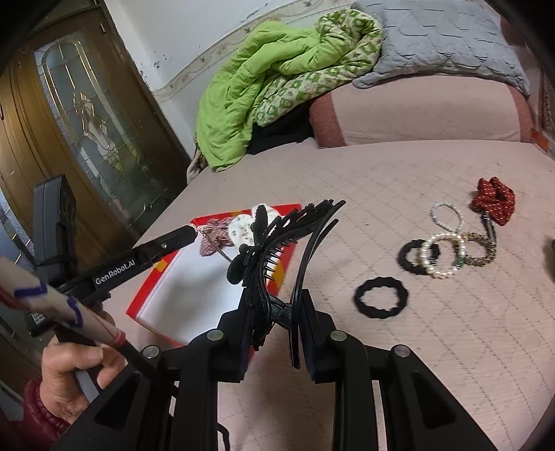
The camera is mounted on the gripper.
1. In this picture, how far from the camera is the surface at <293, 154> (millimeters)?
608 millimeters.
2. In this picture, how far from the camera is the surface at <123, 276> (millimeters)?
116 millimeters.
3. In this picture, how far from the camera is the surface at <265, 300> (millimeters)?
116 millimeters.
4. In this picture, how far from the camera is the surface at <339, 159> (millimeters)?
488 millimeters.
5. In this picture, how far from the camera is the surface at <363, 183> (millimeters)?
369 millimeters.
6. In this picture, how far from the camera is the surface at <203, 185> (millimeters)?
720 millimeters.
